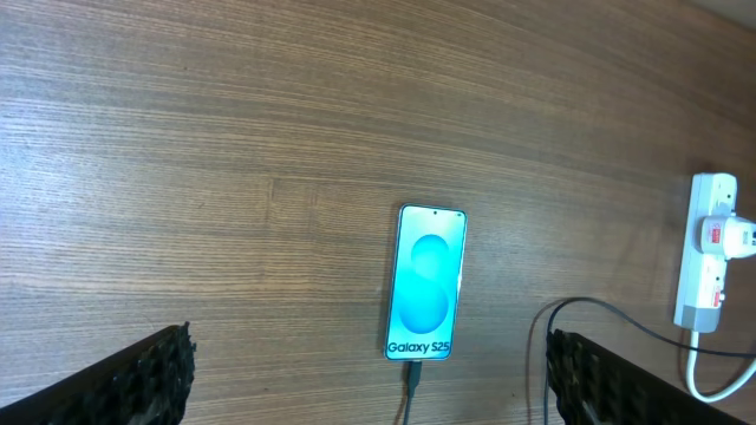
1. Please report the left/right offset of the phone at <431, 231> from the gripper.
2.0 in to the right to line up with the phone at <431, 231>.
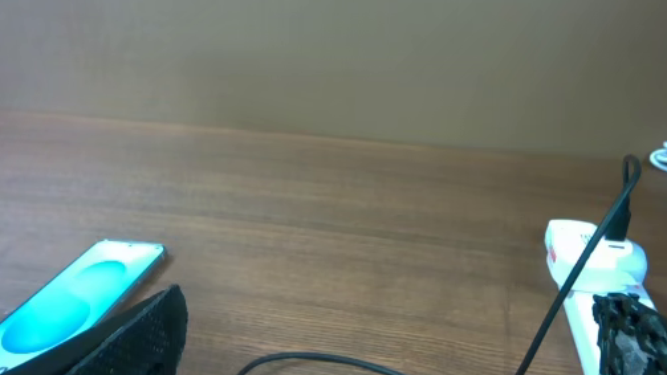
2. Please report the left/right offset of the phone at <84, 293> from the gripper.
9.6 in to the left to line up with the phone at <84, 293>.
